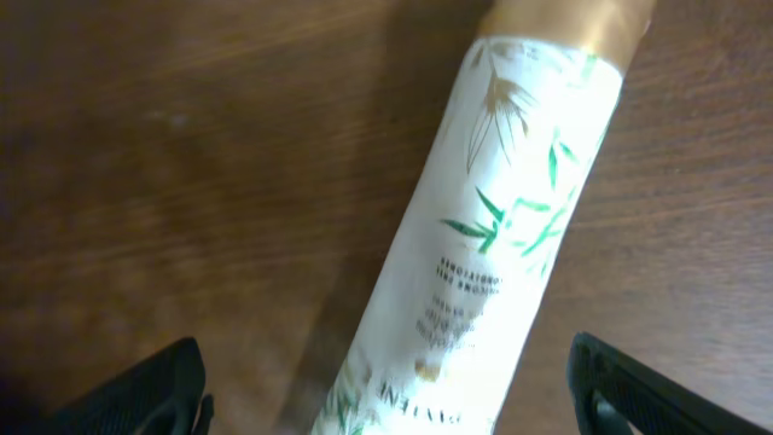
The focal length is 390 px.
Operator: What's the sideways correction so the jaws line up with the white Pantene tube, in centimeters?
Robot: right by 2.9 centimetres
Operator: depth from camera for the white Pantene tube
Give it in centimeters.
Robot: 11.9 centimetres
